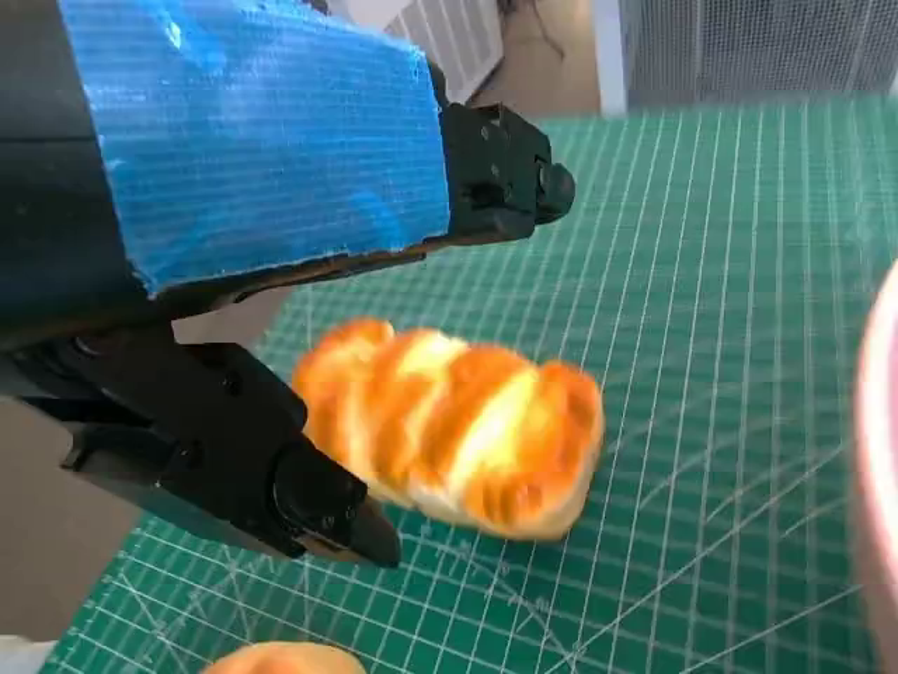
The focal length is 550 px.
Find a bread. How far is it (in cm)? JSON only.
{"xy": [469, 434], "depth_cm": 16.3}
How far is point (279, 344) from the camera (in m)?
0.277
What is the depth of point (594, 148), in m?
0.303
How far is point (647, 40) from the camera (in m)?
1.225
